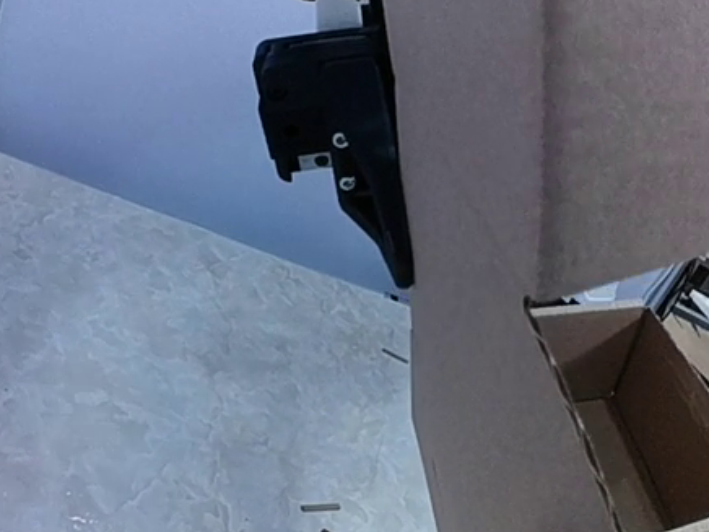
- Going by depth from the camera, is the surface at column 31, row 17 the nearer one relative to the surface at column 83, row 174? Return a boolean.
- true
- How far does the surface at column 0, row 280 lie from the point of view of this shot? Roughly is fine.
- 44 centimetres
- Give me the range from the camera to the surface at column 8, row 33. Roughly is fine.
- 62 centimetres
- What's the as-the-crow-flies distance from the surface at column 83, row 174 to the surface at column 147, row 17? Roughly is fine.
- 23 centimetres
